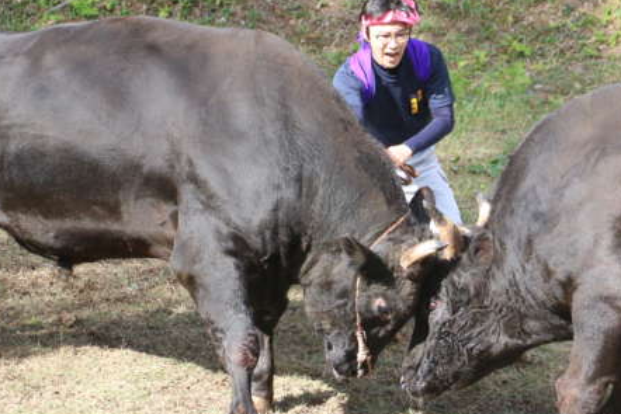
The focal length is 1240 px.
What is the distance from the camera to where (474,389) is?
688 cm

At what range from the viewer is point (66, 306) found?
8.03 m

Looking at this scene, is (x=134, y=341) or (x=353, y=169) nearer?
(x=353, y=169)

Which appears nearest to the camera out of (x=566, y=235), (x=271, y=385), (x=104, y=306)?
(x=566, y=235)

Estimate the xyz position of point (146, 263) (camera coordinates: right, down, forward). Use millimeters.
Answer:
(-1181, 405, 8956)

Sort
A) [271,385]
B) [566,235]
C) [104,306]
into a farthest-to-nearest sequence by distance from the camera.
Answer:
1. [104,306]
2. [271,385]
3. [566,235]

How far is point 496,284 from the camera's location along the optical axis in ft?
19.2

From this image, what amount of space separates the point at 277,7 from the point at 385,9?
8.42 m

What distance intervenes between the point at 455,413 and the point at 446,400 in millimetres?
216

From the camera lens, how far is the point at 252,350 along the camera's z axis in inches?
231

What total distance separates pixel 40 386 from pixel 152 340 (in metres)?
1.02

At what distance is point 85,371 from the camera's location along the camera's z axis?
22.6 feet

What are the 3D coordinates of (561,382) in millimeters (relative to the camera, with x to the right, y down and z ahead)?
(1100, 770, 5415)

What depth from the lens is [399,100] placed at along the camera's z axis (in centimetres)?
704

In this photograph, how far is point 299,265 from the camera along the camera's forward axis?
20.2 ft

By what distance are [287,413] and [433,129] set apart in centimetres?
176

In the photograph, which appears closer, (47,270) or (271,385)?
(271,385)

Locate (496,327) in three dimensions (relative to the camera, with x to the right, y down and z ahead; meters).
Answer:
(0.89, 0.58, 5.92)

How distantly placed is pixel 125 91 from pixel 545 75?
781 cm

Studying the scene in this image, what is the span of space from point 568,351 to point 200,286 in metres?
2.62

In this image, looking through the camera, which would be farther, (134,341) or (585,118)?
(134,341)

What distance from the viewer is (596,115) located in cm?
553

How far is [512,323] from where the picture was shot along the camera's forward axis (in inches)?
231
